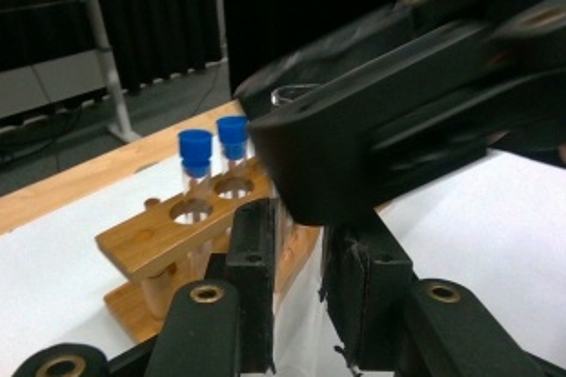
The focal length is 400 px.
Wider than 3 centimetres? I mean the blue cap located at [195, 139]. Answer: Nope.
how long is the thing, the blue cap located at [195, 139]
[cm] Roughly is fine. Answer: 2 centimetres.
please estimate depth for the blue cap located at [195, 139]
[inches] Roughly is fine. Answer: 7 inches.
